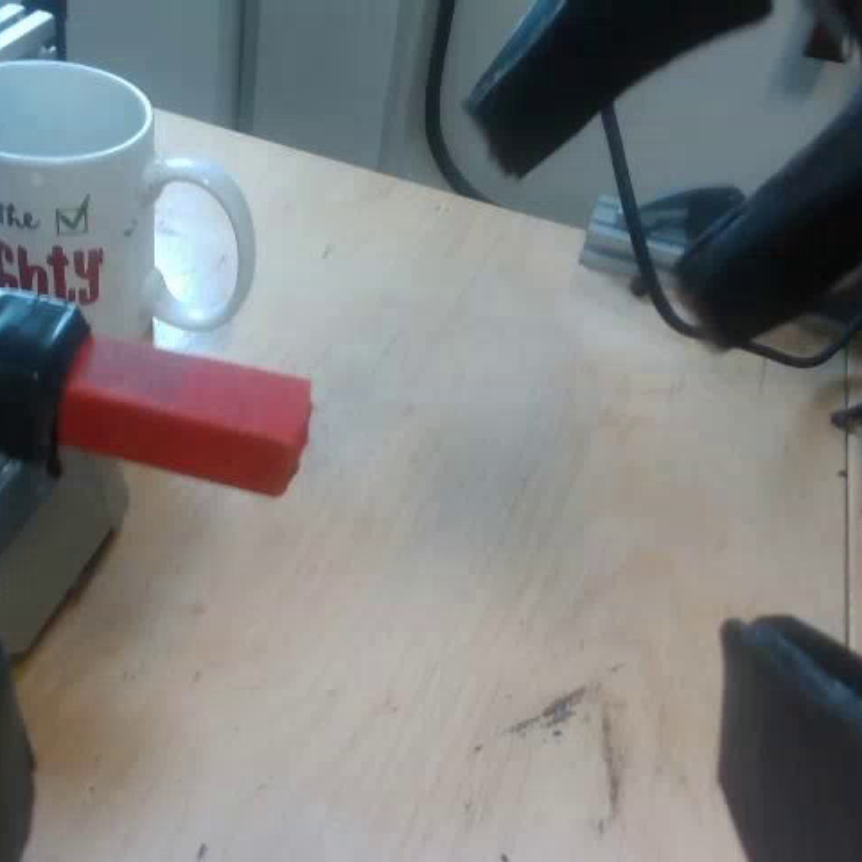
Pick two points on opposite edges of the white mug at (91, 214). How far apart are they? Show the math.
Real size ≈ 10.2 cm
Endpoints: (91, 69), (91, 324)
Size in the image = 324 - 69 = 255 px
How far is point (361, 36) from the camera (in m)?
1.23
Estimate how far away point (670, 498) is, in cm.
43.0
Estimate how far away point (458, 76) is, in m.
1.35
